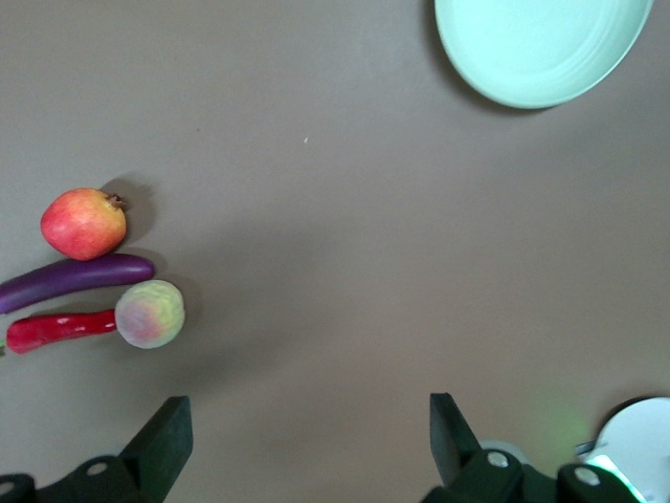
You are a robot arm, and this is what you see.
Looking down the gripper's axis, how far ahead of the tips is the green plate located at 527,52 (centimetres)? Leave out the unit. 30.5
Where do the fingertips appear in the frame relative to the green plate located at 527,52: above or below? below
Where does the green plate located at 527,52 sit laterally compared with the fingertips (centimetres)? right 22.2
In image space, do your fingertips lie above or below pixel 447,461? above
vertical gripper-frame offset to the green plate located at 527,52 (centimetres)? up 24.5
